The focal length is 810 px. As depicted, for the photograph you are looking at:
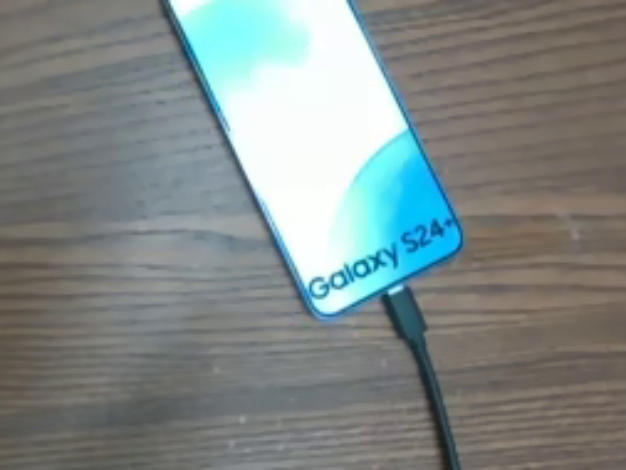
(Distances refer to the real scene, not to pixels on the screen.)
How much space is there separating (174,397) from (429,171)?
14.3cm

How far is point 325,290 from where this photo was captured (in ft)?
1.119

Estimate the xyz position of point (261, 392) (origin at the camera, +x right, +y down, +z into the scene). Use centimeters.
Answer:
(-2.3, 6.5, 34.1)

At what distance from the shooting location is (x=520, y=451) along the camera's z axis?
14.59 inches

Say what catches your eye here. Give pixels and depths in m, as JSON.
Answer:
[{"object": "phone", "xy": [315, 119], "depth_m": 0.342}]

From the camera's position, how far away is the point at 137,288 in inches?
12.93

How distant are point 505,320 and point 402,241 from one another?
6.2cm

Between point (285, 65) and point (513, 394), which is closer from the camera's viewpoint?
point (285, 65)

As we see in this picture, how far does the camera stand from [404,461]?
35.6 cm

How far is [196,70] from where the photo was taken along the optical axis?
332 millimetres

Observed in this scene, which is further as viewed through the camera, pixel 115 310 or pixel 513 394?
pixel 513 394

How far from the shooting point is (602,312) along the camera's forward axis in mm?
383

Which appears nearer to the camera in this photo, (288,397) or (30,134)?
(30,134)

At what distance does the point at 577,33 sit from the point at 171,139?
198 mm

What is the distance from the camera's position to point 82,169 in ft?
1.064

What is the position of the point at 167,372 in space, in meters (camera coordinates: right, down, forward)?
(-0.061, 0.056, 0.331)

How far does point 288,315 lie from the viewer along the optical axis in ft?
1.132

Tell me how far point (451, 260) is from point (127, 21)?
0.576 ft
